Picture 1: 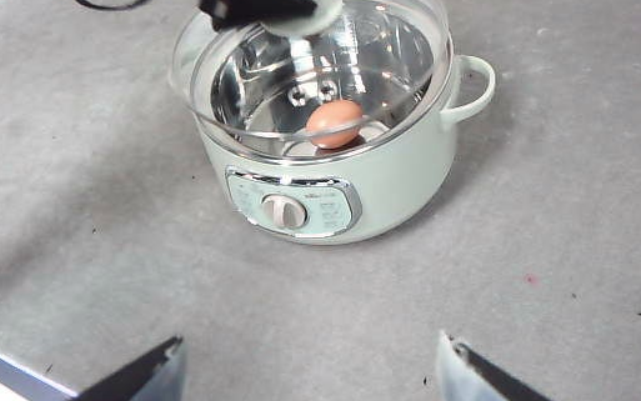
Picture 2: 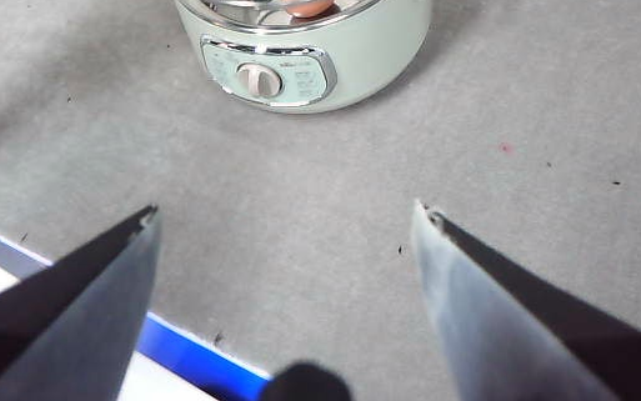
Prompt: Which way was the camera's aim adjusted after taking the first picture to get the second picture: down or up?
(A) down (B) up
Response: A

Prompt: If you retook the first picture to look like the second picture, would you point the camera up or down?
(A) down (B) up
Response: A

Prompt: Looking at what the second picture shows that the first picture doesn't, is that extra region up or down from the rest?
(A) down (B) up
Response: A

